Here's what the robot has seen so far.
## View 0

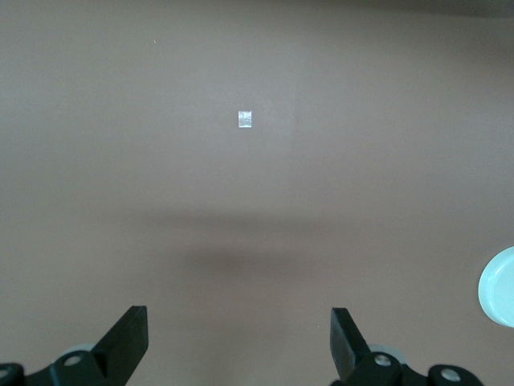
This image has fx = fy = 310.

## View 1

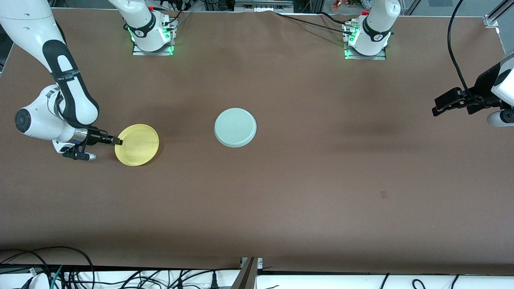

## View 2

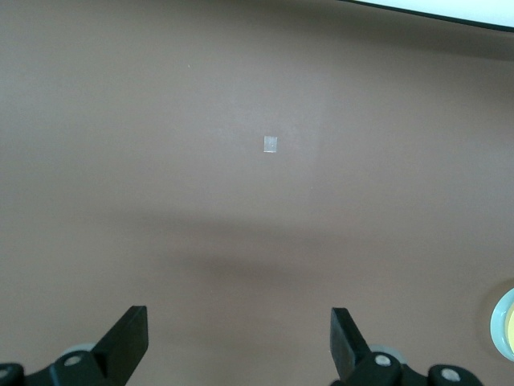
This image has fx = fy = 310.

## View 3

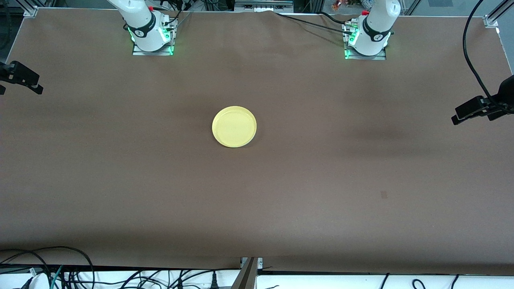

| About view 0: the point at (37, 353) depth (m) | 0.63 |
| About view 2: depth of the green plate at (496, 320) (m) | 0.64 |
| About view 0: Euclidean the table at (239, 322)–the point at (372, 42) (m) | 0.59 |
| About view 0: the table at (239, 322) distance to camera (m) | 0.63 |
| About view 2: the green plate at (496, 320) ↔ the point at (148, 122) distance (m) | 0.81 |
